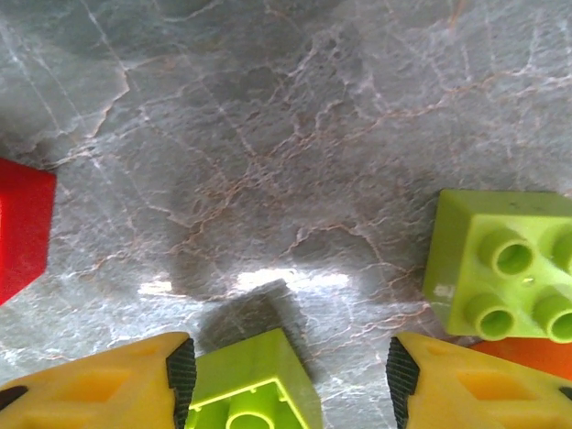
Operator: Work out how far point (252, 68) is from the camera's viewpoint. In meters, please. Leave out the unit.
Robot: 0.08
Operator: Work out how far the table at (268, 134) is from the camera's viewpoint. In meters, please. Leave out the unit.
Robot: 0.09
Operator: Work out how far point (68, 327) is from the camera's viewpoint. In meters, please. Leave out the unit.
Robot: 0.11
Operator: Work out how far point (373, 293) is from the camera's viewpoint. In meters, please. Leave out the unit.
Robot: 0.10
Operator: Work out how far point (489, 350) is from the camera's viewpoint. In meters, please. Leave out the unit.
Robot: 0.11
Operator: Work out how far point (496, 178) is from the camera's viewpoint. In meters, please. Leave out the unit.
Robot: 0.09
